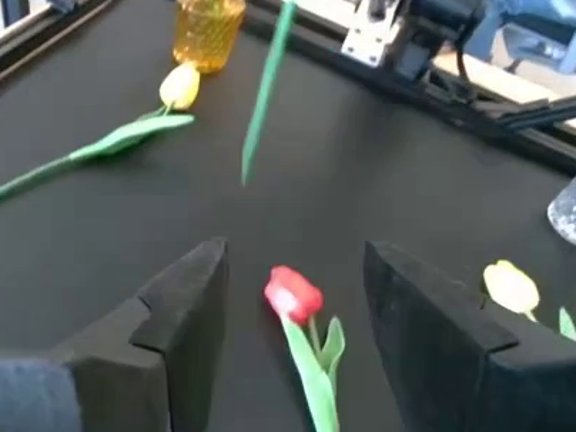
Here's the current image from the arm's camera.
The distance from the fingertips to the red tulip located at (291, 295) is 22.9 centimeters.
